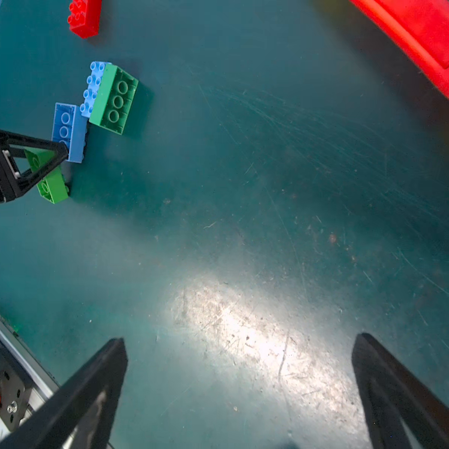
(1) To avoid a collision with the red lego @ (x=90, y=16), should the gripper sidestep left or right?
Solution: right
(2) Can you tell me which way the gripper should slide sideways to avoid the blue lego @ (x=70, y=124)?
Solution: right
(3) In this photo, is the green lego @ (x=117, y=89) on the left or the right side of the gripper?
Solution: left
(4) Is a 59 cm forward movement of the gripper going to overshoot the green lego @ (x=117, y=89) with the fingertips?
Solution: yes
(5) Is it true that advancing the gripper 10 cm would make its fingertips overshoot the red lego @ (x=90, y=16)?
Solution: no
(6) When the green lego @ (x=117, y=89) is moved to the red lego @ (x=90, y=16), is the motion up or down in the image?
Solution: up
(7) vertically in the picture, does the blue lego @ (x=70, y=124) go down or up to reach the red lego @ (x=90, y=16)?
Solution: up
